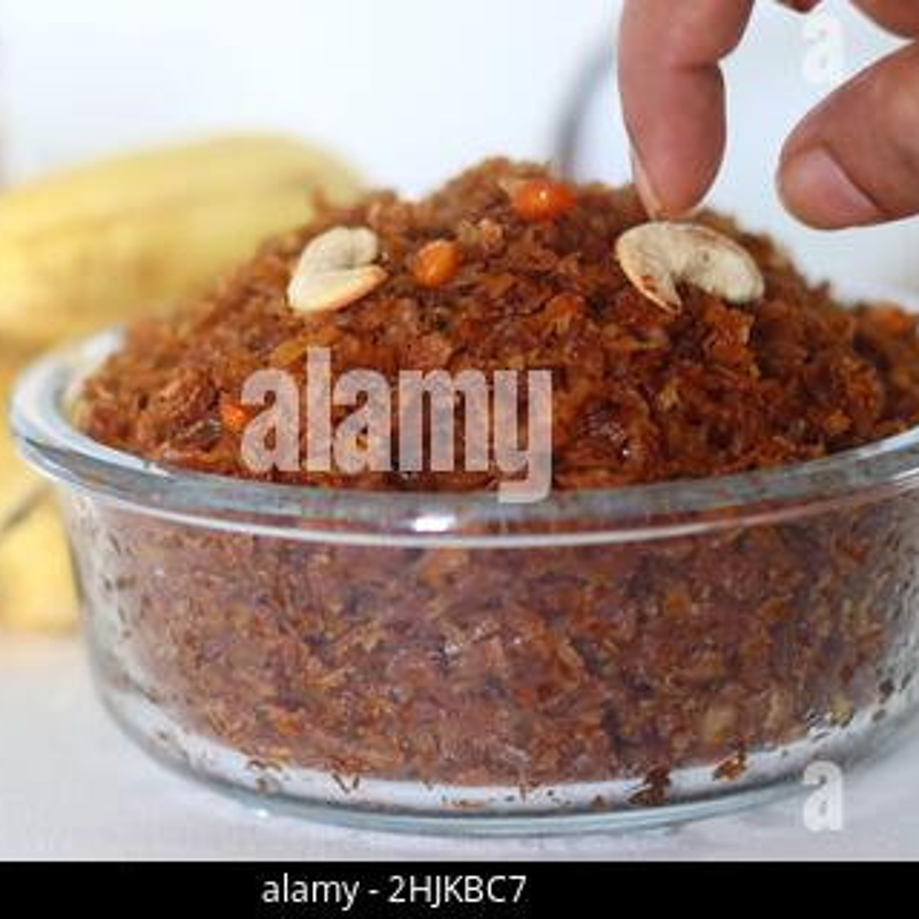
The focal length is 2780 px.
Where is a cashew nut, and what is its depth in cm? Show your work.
Location: (687, 265)
Opposite edges: (618, 251), (762, 280)
Size in the image = √((762 − 618)² + (280 − 251)²) = 147 px
Real size ≈ 2.4 cm
Depth = focal length × real size / size in the image = 2780 × 2.4 / 147 = 45.4 cm
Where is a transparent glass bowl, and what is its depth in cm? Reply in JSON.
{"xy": [521, 624], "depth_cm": 43.2}
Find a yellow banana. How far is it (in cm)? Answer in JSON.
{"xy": [116, 239], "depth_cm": 63.0}
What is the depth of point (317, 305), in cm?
45.9
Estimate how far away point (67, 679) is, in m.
0.536
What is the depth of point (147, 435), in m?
0.469
